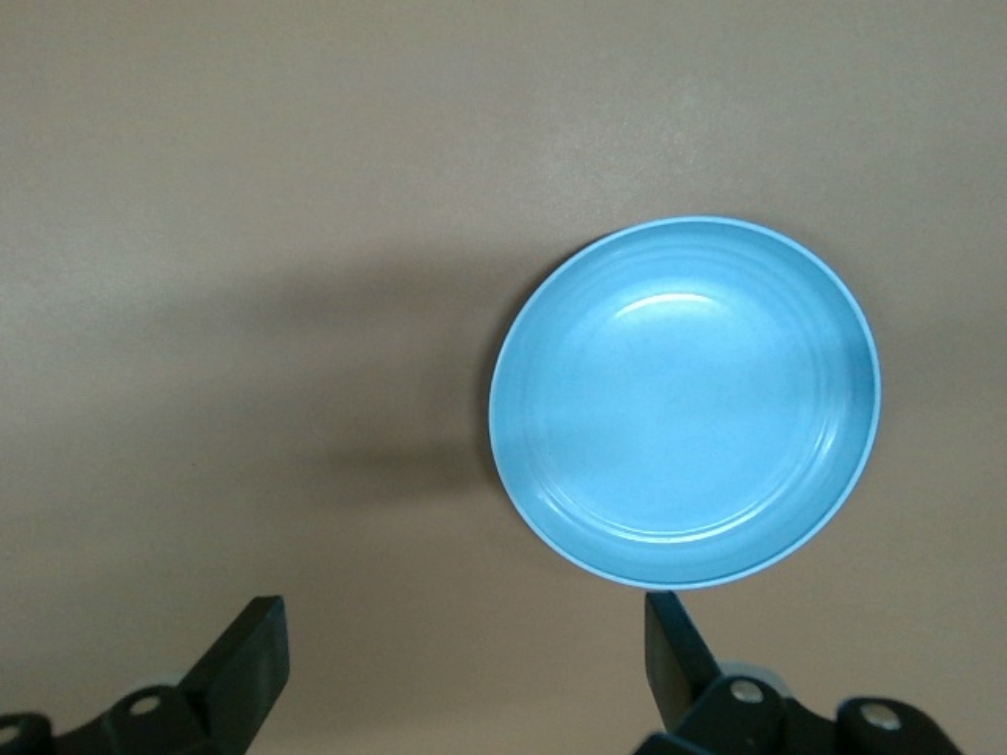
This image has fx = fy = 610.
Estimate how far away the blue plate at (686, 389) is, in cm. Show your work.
Real size ≈ 19.5 cm
Opposite edges: (490, 403), (878, 403)
Size in the image = 878 - 490 = 388 px
Distance from the camera = focal length × real size / size in the image = 610 × 19.5 / 388 = 30.7 cm
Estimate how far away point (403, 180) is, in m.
0.31
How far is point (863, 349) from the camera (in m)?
0.30
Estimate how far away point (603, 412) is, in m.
0.33
